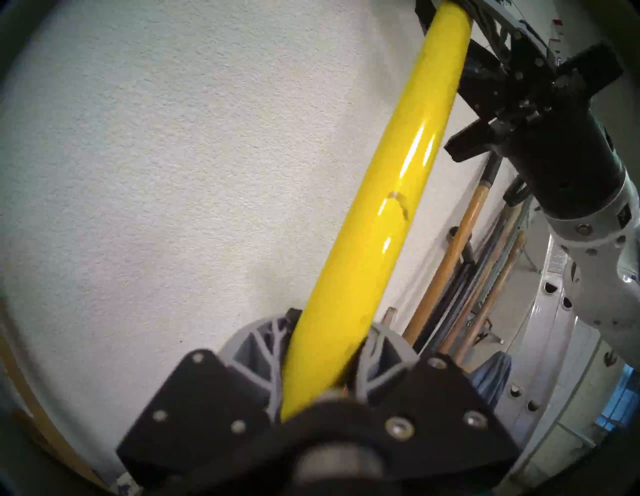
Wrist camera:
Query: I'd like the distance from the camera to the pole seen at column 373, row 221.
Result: about 9.8 centimetres
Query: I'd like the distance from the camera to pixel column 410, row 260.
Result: about 59.3 centimetres
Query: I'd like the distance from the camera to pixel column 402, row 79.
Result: about 37.6 centimetres
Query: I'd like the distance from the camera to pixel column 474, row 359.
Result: about 230.5 centimetres
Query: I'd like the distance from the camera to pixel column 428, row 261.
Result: about 65.6 centimetres
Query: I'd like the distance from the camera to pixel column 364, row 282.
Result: about 9.5 centimetres
